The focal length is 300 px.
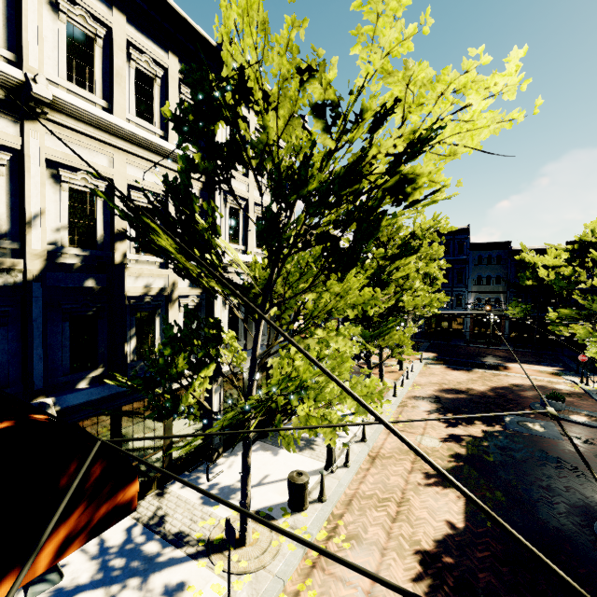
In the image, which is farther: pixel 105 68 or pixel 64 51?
pixel 105 68

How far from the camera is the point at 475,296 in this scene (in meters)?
37.7

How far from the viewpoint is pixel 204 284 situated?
620 centimetres

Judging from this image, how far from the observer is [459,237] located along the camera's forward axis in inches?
1507

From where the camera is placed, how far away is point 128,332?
8.29 m

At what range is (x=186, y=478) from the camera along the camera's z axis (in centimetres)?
973

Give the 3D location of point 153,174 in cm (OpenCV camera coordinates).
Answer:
(-420, -358, 865)

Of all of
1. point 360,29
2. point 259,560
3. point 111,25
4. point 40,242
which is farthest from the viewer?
point 111,25

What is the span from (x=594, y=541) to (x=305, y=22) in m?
13.1

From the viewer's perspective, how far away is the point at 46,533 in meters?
1.56

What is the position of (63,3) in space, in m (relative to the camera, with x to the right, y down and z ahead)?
(-5.24, -6.60, 6.67)

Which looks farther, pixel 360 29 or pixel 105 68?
pixel 105 68

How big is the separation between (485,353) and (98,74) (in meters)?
35.3

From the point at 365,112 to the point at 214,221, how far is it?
3342 millimetres

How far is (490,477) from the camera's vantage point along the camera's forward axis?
1027cm

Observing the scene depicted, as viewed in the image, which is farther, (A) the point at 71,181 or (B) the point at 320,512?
(B) the point at 320,512

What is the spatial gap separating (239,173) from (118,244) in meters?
5.65

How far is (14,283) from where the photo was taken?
609cm

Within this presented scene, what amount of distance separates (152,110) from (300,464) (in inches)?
485

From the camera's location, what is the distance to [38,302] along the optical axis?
252 inches

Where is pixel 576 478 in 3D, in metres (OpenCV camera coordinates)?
(9.55, 6.19, 10.24)

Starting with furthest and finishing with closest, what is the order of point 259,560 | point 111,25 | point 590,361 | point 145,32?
1. point 590,361
2. point 145,32
3. point 111,25
4. point 259,560

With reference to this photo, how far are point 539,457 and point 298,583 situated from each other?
1061cm
